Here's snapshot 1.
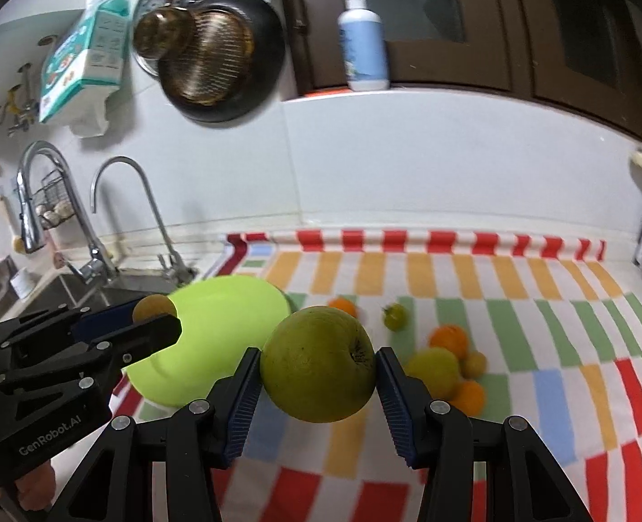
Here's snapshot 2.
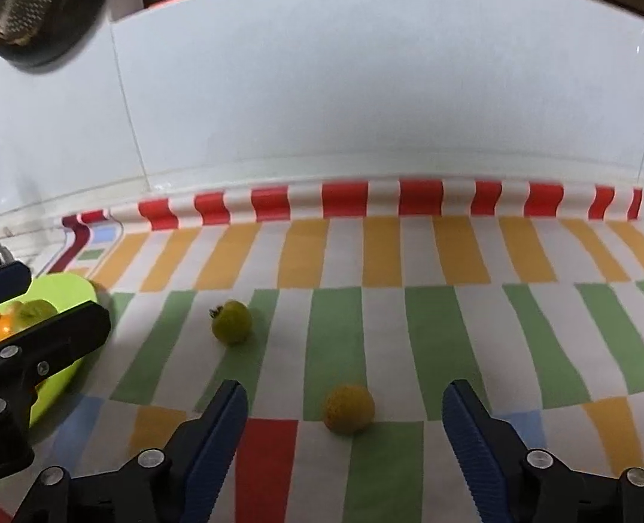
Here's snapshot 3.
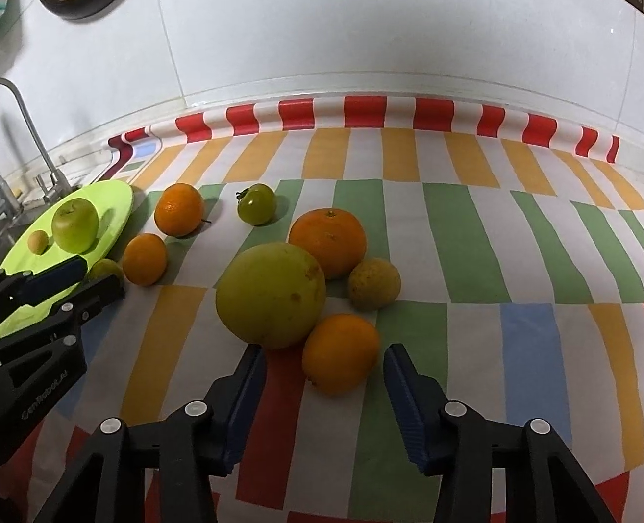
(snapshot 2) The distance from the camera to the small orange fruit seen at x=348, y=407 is 17.5 cm.
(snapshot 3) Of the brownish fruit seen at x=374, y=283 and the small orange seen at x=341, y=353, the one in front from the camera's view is the small orange.
